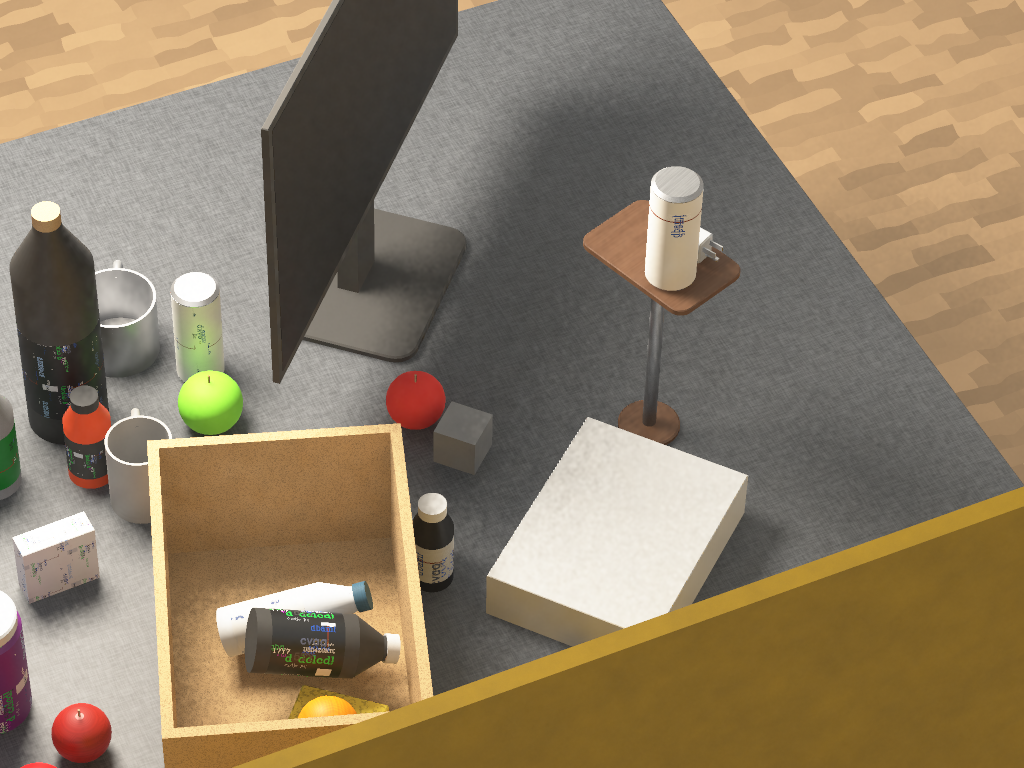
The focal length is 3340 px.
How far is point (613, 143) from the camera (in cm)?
397.5
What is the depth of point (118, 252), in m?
3.833
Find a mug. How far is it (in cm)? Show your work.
Location: (127, 320)
Edges: (123, 268), (134, 374)
Apparent size = √((134 - 123)² + (374 - 268)²) = 107 px
True size ≈ 11.9 cm
Depth = focal length × true size / apparent size = 3340 × 11.9 / 107 = 371.5 cm
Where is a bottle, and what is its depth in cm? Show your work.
Location: (56, 320)
Edges: (17, 327), (99, 317)
Apparent size = √((99 - 17)² + (327 - 317)²) = 83 px
True size ≈ 8.6 cm
Depth = focal length × true size / apparent size = 3340 × 8.6 / 83 = 346.1 cm
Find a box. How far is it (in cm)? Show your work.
Location: (56, 557)
Edges: (17, 571), (95, 543)
Apparent size = √((95 - 17)² + (571 - 543)²) = 83 px
True size ≈ 8.5 cm
Depth = focal length × true size / apparent size = 3340 × 8.5 / 83 = 342.0 cm
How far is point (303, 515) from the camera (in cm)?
350.4
